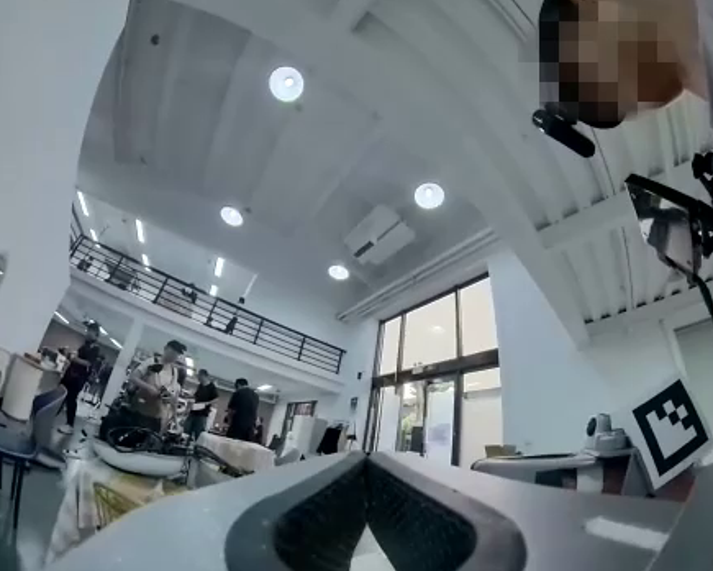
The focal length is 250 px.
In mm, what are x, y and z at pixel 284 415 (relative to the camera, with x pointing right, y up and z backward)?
(-2519, -4394, -7517)

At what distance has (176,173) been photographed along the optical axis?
540.7 centimetres

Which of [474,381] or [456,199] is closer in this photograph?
[474,381]

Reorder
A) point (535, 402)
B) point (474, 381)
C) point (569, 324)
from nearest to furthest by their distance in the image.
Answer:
point (569, 324), point (535, 402), point (474, 381)

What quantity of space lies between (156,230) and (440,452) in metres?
8.855

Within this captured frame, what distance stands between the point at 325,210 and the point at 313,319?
3.142 m

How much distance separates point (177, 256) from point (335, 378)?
6.010 metres

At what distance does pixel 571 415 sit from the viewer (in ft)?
7.199

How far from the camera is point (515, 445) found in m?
2.493

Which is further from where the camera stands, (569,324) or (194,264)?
(194,264)

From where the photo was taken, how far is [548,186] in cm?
142.7

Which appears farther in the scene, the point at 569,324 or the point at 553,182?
the point at 569,324

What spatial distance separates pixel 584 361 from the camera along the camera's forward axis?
7.867 feet

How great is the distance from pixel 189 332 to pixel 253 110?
477.8cm

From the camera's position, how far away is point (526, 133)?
1219mm

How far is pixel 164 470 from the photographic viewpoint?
0.605 metres

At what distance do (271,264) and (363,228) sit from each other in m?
3.065

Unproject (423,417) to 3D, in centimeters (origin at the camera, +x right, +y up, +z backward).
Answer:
(133.7, -256.4, -430.6)

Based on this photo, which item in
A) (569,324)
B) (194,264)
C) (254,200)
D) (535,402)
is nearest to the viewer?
(569,324)

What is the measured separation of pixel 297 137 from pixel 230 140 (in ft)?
5.098

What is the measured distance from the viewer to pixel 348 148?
4.678m

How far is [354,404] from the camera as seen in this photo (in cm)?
561.0

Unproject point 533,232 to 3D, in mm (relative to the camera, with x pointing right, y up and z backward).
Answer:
(1285, 435, -1609)
